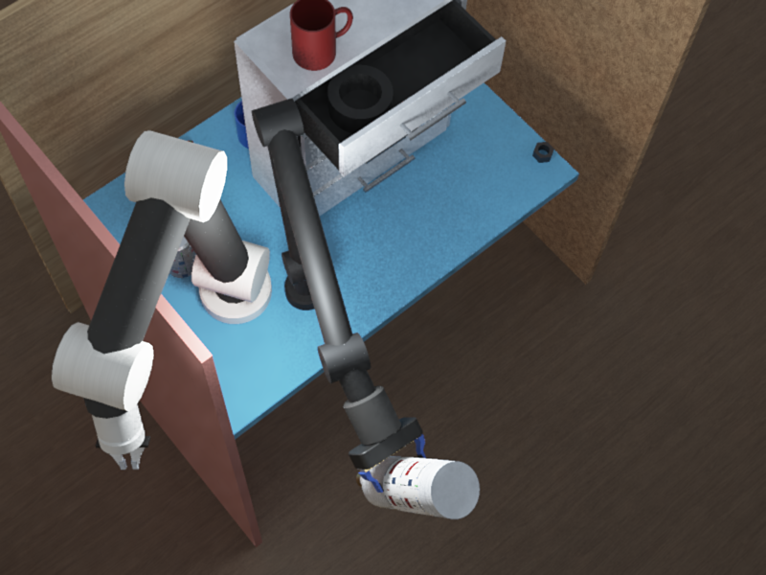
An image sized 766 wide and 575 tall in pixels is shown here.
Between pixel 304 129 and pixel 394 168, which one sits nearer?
pixel 304 129

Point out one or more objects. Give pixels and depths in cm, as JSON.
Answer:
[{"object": "bottle", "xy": [423, 487], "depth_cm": 179.3}, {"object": "nut", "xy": [540, 156], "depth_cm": 244.9}]

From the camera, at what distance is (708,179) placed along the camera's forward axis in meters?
3.400

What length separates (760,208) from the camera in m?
3.363

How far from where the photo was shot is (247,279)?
2.156 metres

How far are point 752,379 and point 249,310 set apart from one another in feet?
5.043

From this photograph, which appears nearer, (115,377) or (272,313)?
(115,377)

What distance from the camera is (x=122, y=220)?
2377mm

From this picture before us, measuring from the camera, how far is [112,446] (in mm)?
1840

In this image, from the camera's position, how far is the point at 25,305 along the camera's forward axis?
3164mm

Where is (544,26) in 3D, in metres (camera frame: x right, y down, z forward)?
(0.365, -0.591, 2.639)

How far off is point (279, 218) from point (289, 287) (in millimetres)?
179

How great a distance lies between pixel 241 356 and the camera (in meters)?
2.255

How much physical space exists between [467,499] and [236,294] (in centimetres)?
64.1

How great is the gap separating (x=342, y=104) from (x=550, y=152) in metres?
0.590

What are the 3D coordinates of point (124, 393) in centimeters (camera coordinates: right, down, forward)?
(-38.4, 15.7, 173.3)

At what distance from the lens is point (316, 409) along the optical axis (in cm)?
305.7

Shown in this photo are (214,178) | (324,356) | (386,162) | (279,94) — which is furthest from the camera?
(386,162)
